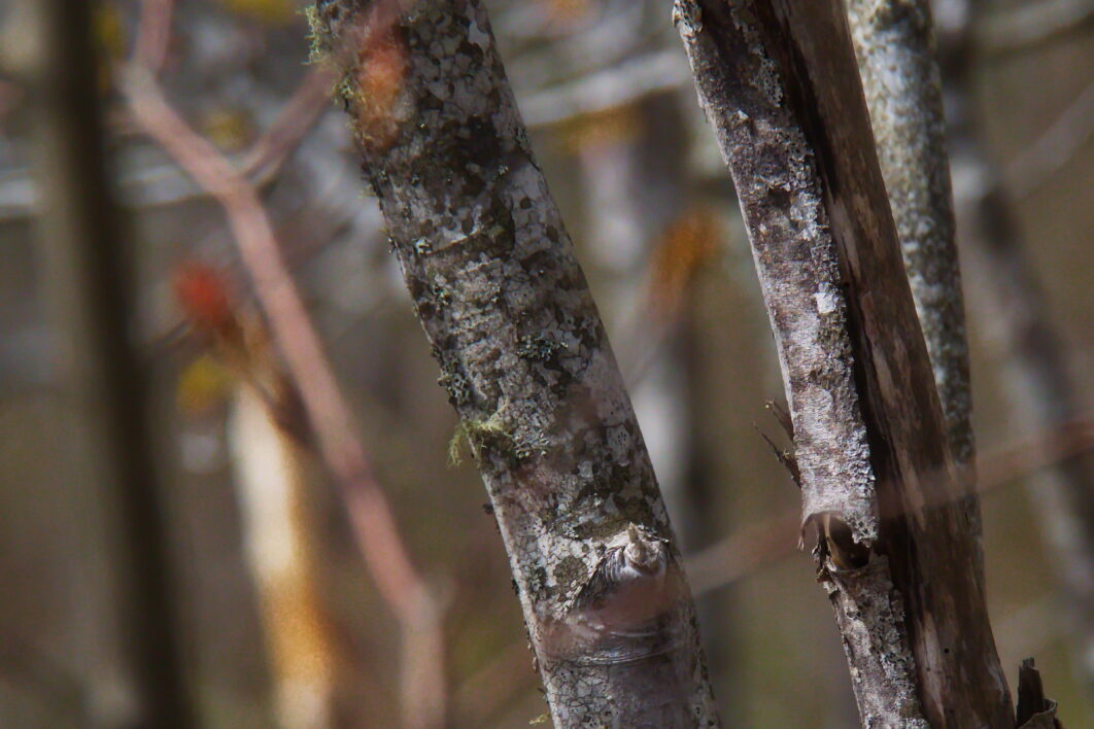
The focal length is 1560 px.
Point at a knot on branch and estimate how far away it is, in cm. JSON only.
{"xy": [621, 604], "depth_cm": 46.6}
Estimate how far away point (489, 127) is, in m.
0.48
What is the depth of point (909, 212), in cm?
58.2
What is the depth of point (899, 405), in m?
0.48
